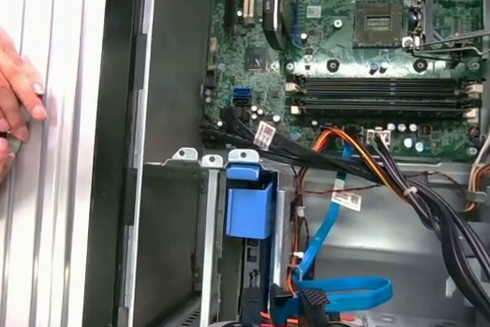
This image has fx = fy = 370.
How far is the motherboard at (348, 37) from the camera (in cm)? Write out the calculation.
Actual span: about 24.5 cm
Edge pixels: (211, 28), (485, 47)
Apparent span = sqrt((485 - 211)^2 + (47 - 28)^2) = 275 px
Distance = focal length * actual span / apparent span = 370 * 24.5 / 275 = 33.0 cm
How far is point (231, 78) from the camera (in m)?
0.354
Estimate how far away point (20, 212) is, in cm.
42.0
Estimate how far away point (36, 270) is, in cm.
41.4
